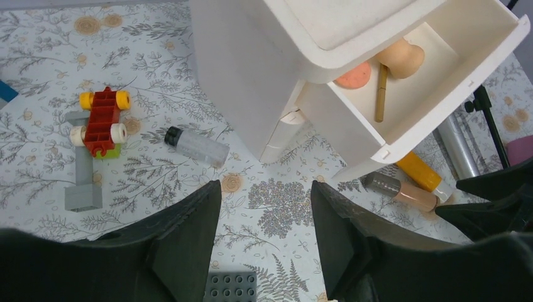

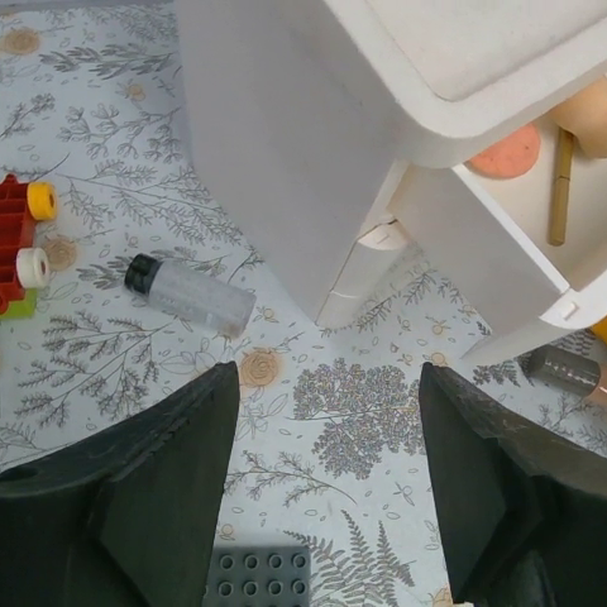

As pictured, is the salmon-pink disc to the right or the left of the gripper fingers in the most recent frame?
right

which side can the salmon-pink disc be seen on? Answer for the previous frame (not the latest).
right

